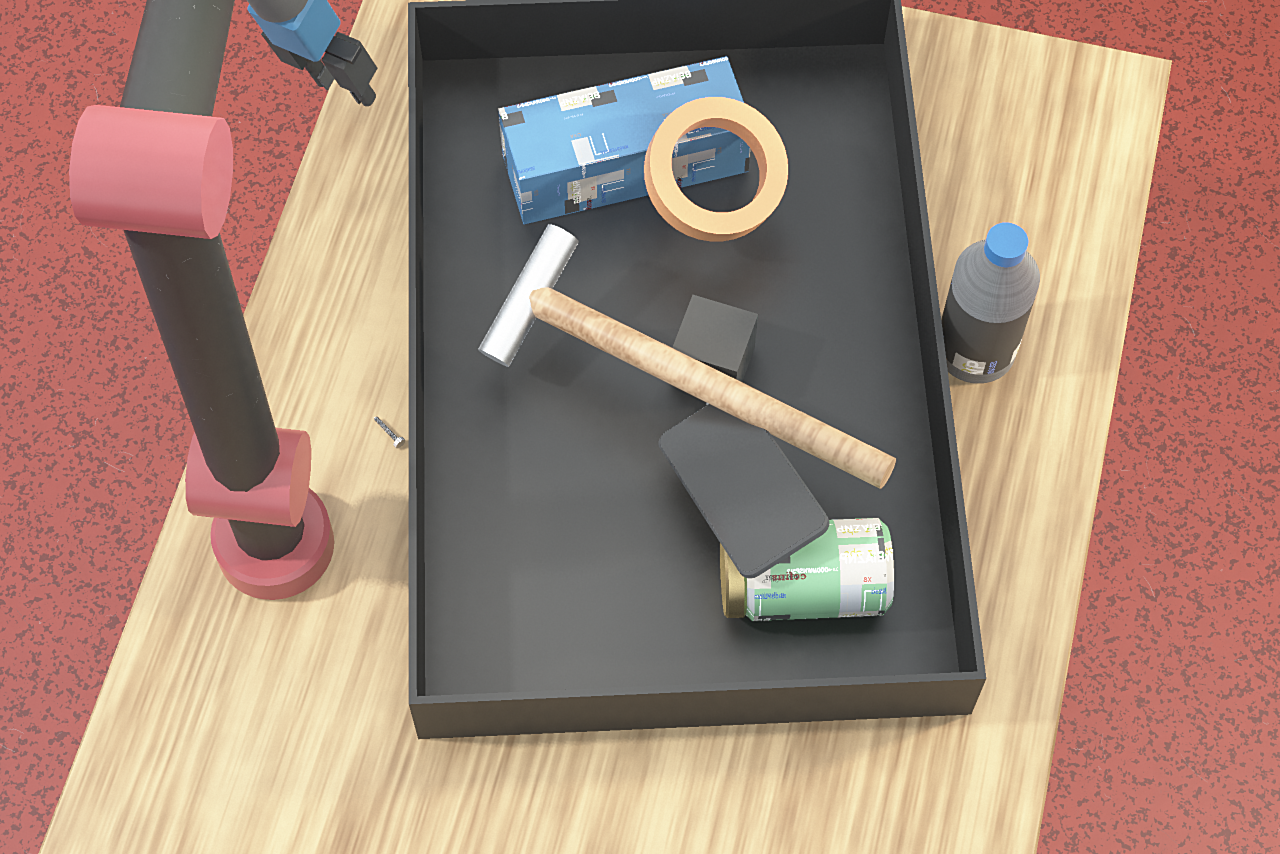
How much distance separates the camera from the hammer seen at [664, 362] in feet? Roughly is fine.
Answer:
5
How far away does the jar seen at [818, 577] sit from the point where this was shot in feet? Roughly is fine.
Answer:
5
Could you estimate how far the cube seen at [718, 336] is from the camera in feet? Roughly is fine.
Answer:
5
the camera and the bottle seen at [989, 305] less than 9.9 feet apart? Write 1 for yes and 0 for no.
Answer:
1
For point [770, 36] and point [522, 710], which is farther from the camera?
Answer:
point [770, 36]
